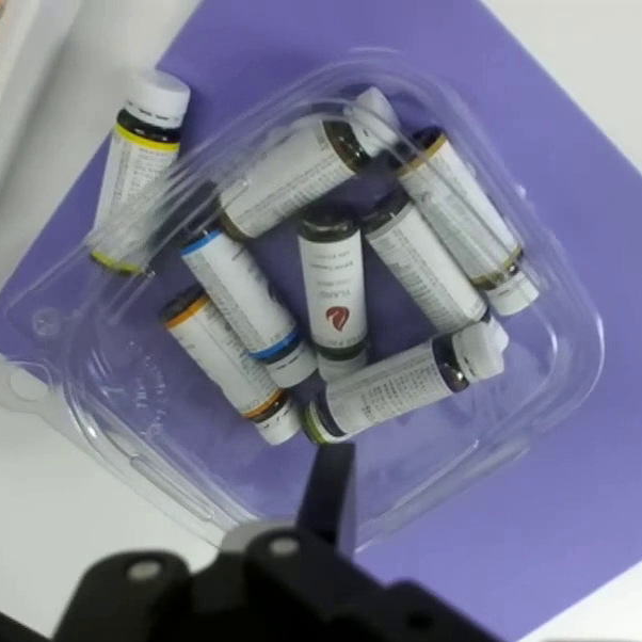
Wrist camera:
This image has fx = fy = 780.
### Planning a pinch grasp on the lid located at [156, 92]: how wide is it?
About 24 millimetres.

